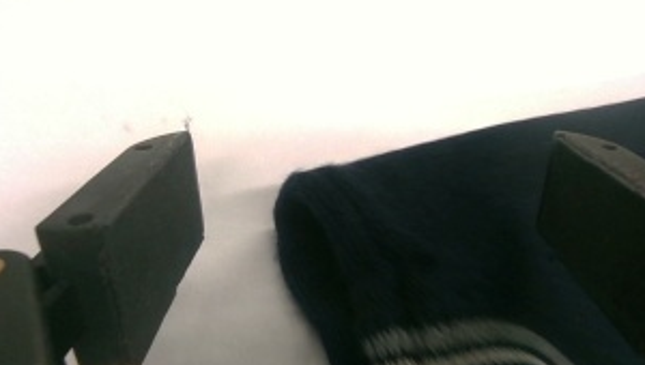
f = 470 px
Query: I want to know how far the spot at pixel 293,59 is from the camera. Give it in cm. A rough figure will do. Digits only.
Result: 16
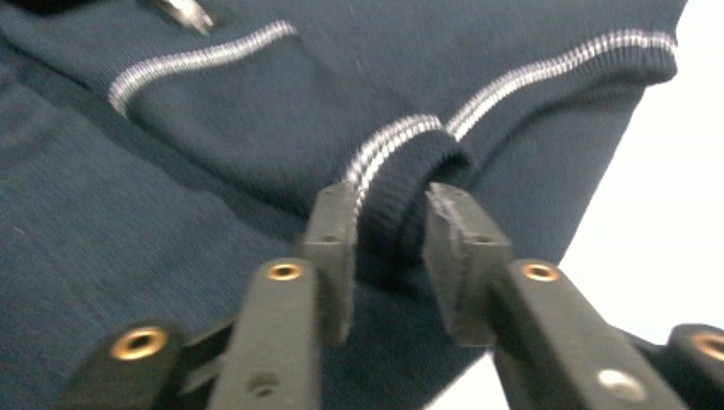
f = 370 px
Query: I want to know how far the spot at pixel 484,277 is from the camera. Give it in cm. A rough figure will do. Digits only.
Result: 8
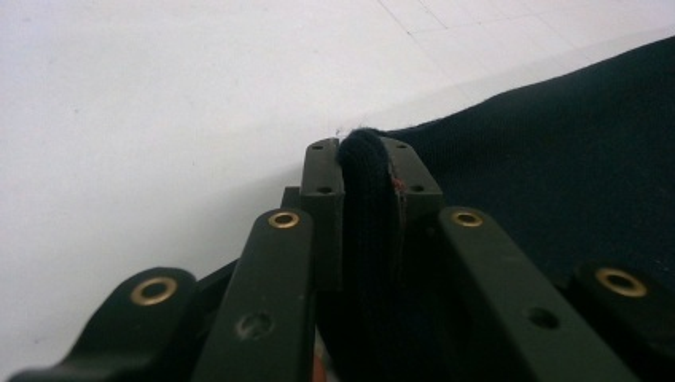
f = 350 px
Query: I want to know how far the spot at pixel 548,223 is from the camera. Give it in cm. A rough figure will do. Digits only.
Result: 13
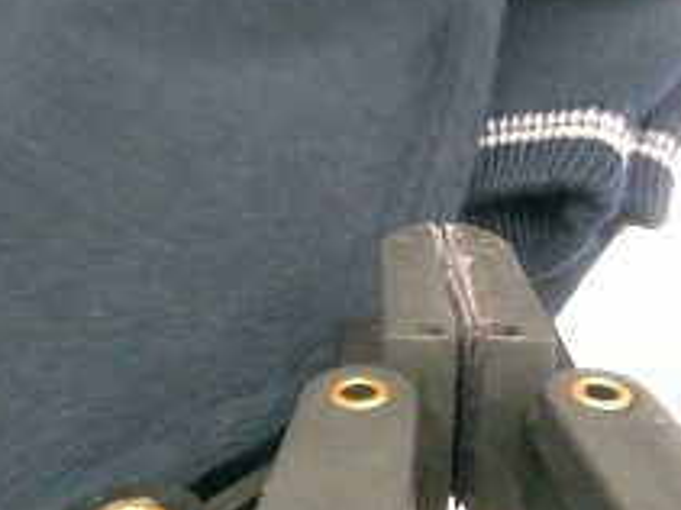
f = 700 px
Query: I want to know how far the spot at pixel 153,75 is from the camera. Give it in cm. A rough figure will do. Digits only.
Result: 16
